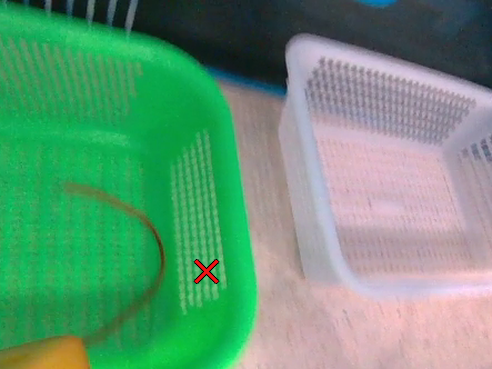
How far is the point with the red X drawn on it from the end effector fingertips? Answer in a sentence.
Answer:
Distance from the claw tips to the point with the red X drawn on it is estimated at 0.237 m.
